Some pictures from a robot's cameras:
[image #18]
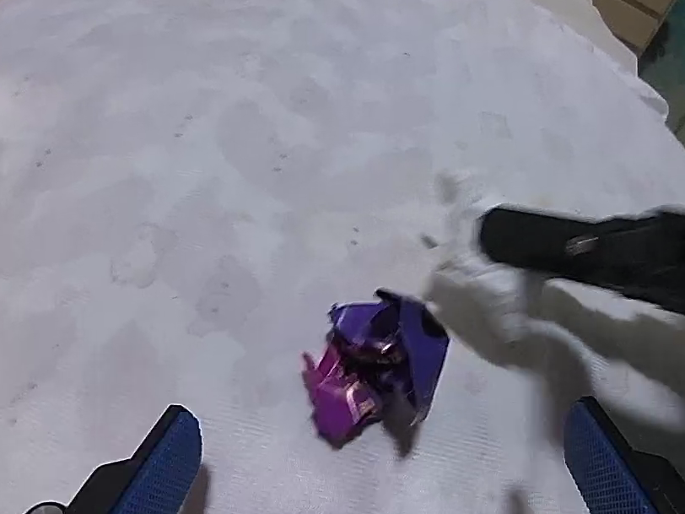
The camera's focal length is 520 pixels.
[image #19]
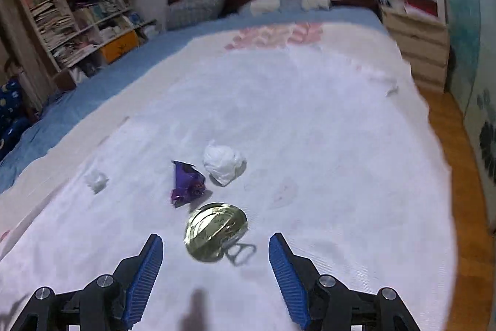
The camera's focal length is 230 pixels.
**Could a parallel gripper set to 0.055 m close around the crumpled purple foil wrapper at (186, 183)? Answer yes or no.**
Yes

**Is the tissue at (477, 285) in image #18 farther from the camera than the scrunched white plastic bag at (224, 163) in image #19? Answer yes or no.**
No

